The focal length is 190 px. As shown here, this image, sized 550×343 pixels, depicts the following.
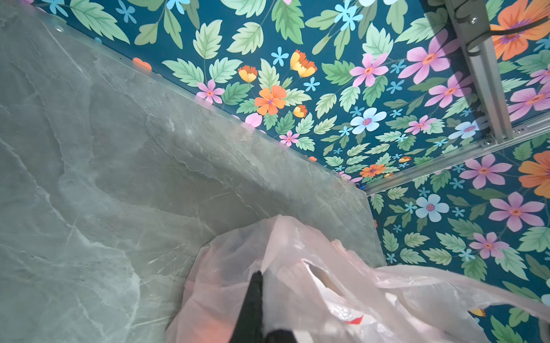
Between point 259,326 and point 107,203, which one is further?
point 107,203

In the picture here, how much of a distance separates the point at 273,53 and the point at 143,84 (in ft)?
0.801

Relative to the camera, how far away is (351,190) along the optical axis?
27.72 inches

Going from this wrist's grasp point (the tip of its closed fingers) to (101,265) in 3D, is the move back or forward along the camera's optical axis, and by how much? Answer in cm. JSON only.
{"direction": "forward", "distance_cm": 12.7}

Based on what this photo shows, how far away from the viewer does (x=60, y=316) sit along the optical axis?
18.9 cm

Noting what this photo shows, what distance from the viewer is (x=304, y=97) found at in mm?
450

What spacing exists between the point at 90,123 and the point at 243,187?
255 mm

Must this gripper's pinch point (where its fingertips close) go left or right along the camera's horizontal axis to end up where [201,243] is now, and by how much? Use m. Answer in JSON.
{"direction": "left", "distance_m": 0.097}

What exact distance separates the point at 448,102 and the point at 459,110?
5.4 centimetres

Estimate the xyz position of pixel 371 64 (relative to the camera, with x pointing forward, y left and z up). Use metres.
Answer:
(0.390, -0.218, 0.208)

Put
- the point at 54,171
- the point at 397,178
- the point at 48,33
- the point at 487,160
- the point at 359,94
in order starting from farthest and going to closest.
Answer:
the point at 397,178 → the point at 487,160 → the point at 359,94 → the point at 48,33 → the point at 54,171

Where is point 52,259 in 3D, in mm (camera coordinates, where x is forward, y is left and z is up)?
(200, 222, -84)

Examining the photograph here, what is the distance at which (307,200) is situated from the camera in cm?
51.3

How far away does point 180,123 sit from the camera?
0.360 metres

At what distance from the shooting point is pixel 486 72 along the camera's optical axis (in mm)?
378

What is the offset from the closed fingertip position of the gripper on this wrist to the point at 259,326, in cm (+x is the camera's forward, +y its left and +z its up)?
(-3.0, 0.1, 0.3)

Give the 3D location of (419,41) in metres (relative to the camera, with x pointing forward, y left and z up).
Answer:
(0.355, -0.288, 0.230)

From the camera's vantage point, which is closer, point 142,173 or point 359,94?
point 142,173

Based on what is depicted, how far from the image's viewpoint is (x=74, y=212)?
224mm

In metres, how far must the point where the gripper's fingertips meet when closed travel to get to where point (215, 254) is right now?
0.215

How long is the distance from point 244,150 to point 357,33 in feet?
0.978

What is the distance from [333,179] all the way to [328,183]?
0.147ft

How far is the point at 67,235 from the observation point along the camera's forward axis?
213mm

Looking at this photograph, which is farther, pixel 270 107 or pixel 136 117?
pixel 270 107

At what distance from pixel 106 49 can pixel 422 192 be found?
946 mm

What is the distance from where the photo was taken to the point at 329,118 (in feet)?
1.661

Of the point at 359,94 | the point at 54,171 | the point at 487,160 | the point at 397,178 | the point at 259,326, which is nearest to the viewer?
the point at 259,326
